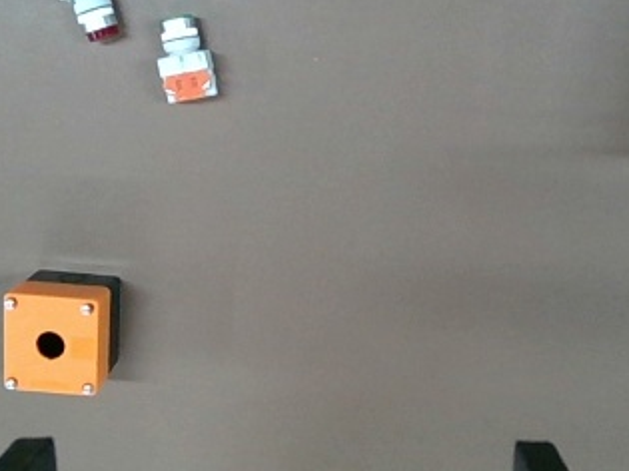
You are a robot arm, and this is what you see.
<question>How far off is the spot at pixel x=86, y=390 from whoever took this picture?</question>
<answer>about 59.9 centimeters</answer>
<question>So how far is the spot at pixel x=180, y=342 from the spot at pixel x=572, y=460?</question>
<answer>about 35.1 centimeters</answer>
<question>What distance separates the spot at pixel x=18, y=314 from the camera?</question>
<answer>about 58.8 centimeters</answer>
